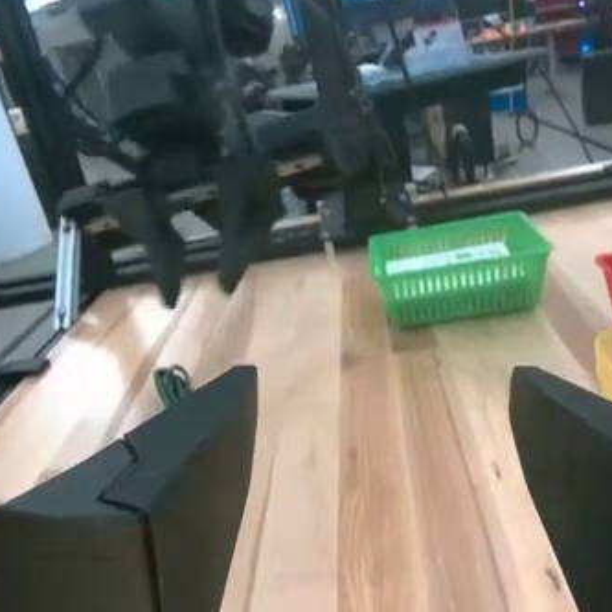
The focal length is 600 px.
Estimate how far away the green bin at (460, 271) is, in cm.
49.3
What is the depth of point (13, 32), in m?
0.680
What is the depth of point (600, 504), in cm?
7.7
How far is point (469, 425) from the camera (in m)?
0.390
